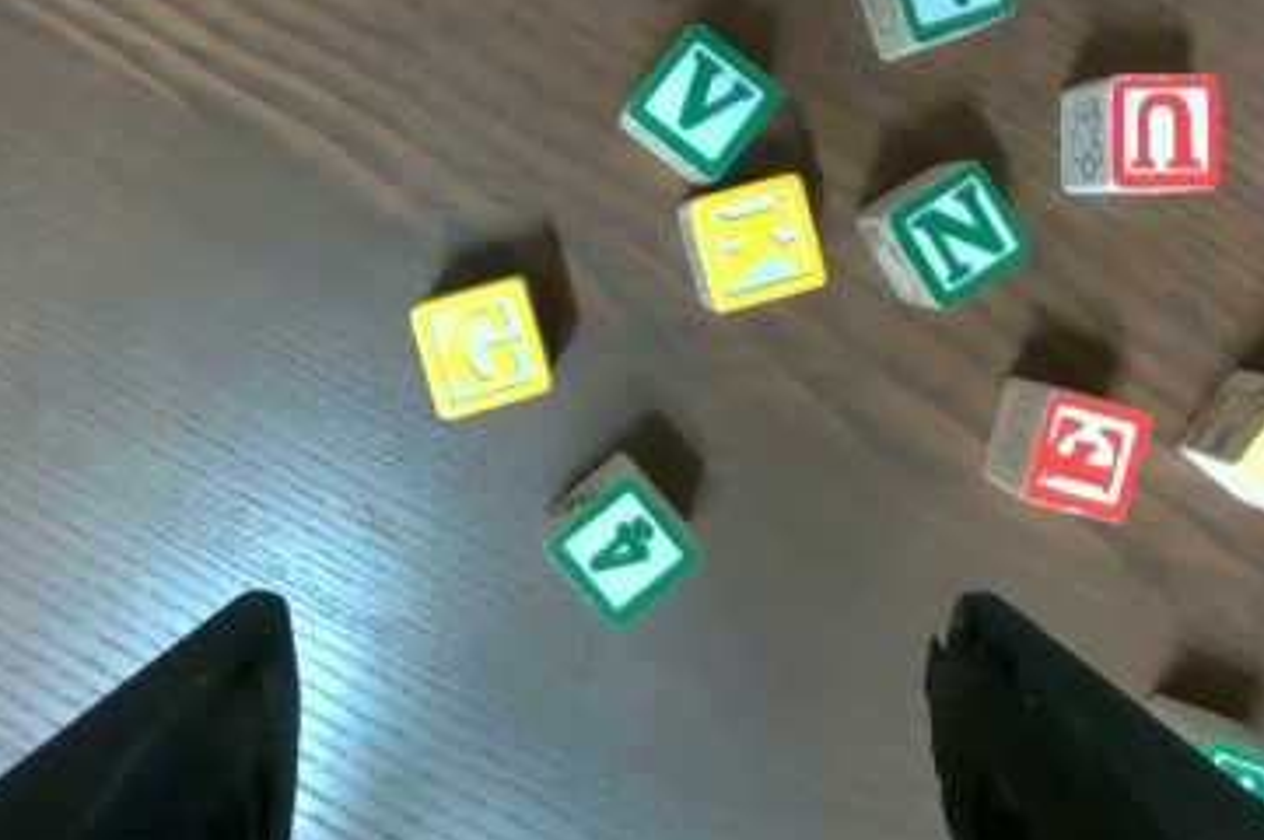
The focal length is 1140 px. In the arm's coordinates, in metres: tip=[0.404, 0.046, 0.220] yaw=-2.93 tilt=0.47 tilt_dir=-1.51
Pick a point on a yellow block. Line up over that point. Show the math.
Yellow block: at (477, 337)
Where the gripper would land: (542, 392)
Offset right in the image ≈ -0.016 m
Offset up in the image ≈ 0.014 m
Image right, in the arm's axes = (cos(yaw), sin(yaw)) = (cos(-2.93), sin(-2.93)) = (-0.978, -0.210)
Image up, in the arm's axes = (-sin(yaw), cos(yaw)) = (0.210, -0.978)
Move = offset right · image right + offset up · image up = -0.016 · (-0.978, -0.210) + 0.014 · (0.210, -0.978) = (0.019, -0.010) m
Goal = tip + move = (0.404, 0.046) + (0.019, -0.010) = (0.423, 0.036) m
Length of the move = √(0.019² + (-0.010)²) = 0.021 m
Already lined up (within 0.02 m)? 0.021 ≥ 0.02, so no
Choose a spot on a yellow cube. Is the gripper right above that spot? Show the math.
Yellow cube: at (751, 232)
Where the gripper would land: (542, 392)
Offset right in the image ≈ 0.053 m
Offset up in the image ≈ 0.042 m
Image right, in the arm's axes = (cos(yaw), sin(yaw)) = (cos(-2.93), sin(-2.93)) = (-0.978, -0.210)
Image up, in the arm's axes = (-sin(yaw), cos(yaw)) = (0.210, -0.978)
Move = offset right · image right + offset up · image up = 0.053 · (-0.978, -0.210) + 0.042 · (0.210, -0.978) = (-0.043, -0.052) m
Goal = tip + move = (0.404, 0.046) + (-0.043, -0.052) = (0.361, -0.006) m
Length of the move = √((-0.043)² + (-0.052)²) = 0.067 m
Lined up (within 0.02 m)? 0.067 ≥ 0.02, so no
